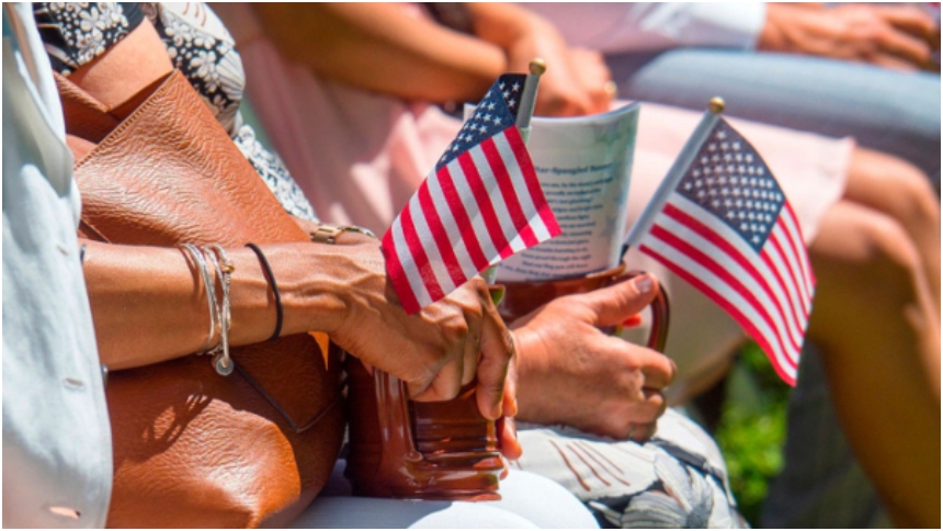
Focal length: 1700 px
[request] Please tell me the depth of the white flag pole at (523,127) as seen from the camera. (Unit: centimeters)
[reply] 100.8
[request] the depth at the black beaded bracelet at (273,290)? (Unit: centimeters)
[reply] 93.9
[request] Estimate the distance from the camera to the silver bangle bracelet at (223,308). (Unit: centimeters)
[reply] 91.6
